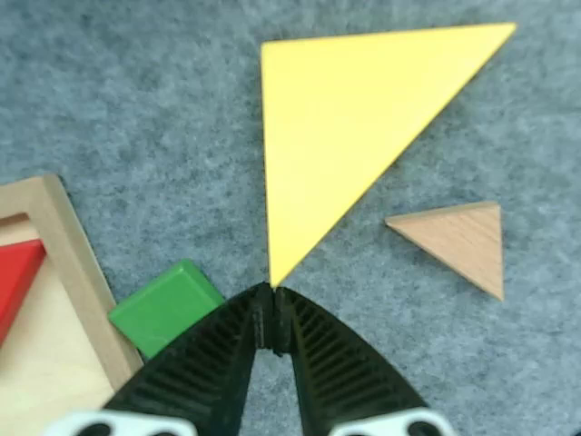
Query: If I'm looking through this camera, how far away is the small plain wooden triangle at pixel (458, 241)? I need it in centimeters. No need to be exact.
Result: 13 centimeters.
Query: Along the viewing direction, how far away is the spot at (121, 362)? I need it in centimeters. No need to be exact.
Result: 15 centimeters.
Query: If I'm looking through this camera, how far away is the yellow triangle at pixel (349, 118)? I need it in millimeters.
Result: 111 millimeters.
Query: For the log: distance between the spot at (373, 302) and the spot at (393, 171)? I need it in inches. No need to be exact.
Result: 2 inches.
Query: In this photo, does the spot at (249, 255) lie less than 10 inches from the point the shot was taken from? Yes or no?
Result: Yes.
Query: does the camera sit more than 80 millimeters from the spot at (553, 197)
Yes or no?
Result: Yes.
